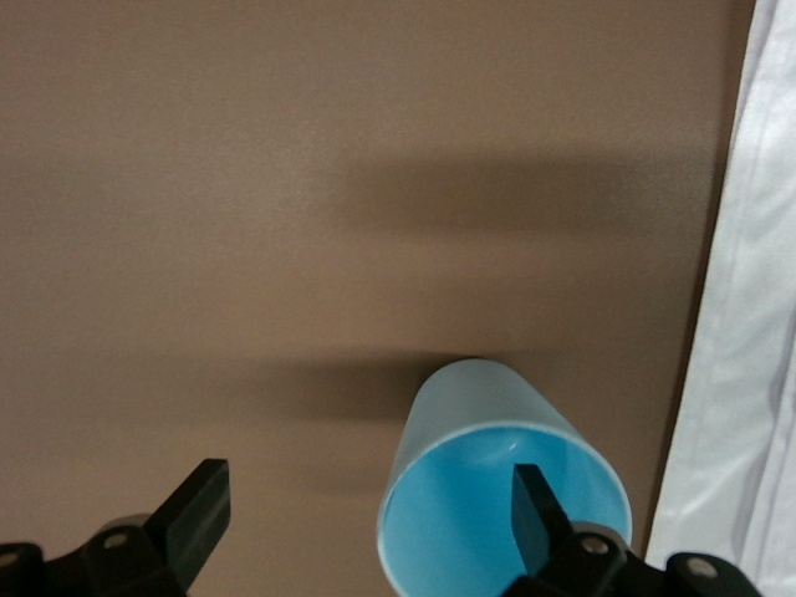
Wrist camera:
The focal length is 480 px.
how much to move the arm left or right and up or down so it lines up with the blue cup at 498,486
Roughly is fine. Use a full sentence. Answer: The alignment correction needed for the blue cup at 498,486 in the tool frame is 53 millimetres right and 24 millimetres down.
In the approach direction, what's the distance between the fingertips and the blue cup at 498,486? Roughly is fine. Use a full sentence. Answer: Moving straight along its axis, the tool tip reaches the level of the blue cup at 498,486 after 49 millimetres.
